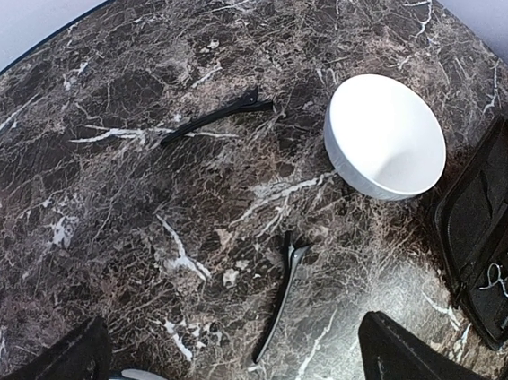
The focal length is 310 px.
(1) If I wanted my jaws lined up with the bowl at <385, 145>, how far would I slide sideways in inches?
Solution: Right by 6.1 in.
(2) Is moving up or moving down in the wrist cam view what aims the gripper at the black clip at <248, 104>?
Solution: Up.
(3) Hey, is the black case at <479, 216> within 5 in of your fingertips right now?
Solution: No.
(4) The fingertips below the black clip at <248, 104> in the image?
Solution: Yes.
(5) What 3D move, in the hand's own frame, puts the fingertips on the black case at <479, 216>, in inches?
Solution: Right by 10.7 in, down by 2.4 in and forward by 6.1 in.
